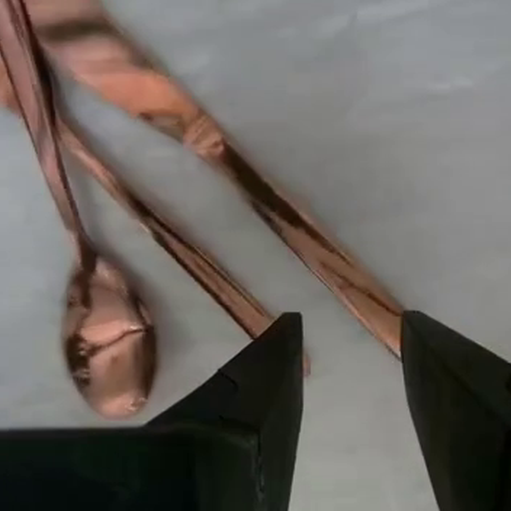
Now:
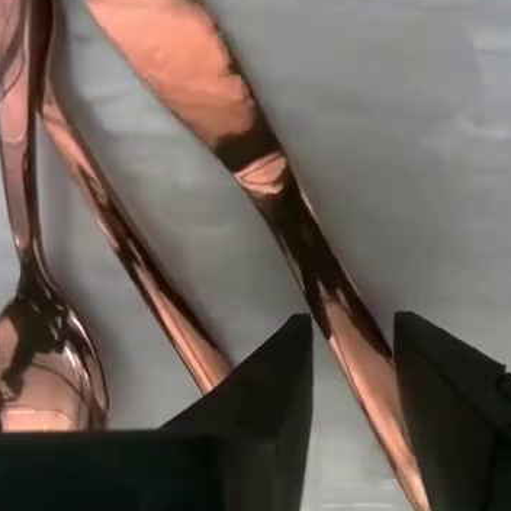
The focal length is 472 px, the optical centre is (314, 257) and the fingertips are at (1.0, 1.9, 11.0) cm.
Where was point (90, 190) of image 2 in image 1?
[106, 181]
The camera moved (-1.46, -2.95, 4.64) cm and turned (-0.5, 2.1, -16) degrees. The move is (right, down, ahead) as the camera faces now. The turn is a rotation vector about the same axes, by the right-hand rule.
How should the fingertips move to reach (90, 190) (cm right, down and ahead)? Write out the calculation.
In image 1: (106, 181)
Lens distortion: small
Without the rotation = (106, 181) rotated by (0.5, -2.1, 16) degrees = (115, 118)
Shift in y = 118 - 190 = -72 px
Pixels from centre = 118 - 257 = -139 px
Depth = (focal length * move down - pixels from centre * move ahead) / shift = (472 * (-2.95) - (-139) * 4.64) / (-72) = (-1392.4 - (-644.96)) / (-72) = -747.44 / (-72) = 10.4 cm
Right of the camera = (x - centre x) * depth / focal length = (90 - 314) * 10.4 / 472 = -4.9 cm
Down from the camera = (y - centre y) * depth / focal length = (190 - 257) * 10.4 / 472 = -1.5 cm
Offset = (right, down, depth) - fingertips = (-4.9, -1.5, 10.4) - (1.0, 1.9, 11.0) = (-5.9, -3.4, -0.6) cm
Would closing now pinch that exact spot? no
